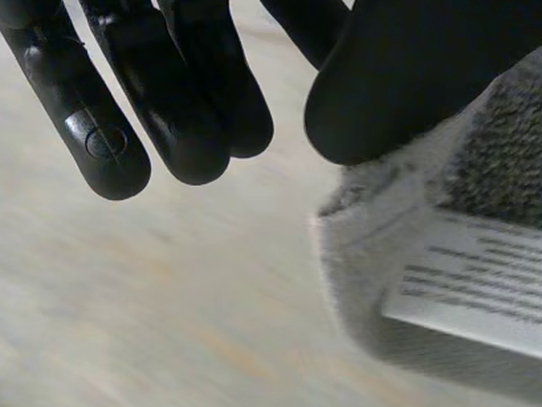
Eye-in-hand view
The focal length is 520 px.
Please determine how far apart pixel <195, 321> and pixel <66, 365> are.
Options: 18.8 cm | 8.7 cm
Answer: 18.8 cm
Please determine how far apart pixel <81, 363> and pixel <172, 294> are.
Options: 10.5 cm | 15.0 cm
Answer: 15.0 cm
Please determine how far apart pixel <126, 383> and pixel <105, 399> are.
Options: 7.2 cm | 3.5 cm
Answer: 3.5 cm
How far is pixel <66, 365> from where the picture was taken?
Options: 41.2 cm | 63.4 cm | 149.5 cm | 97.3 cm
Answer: 63.4 cm
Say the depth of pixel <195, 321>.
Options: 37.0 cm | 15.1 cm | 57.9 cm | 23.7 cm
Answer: 57.9 cm
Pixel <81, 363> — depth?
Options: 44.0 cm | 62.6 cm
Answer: 62.6 cm
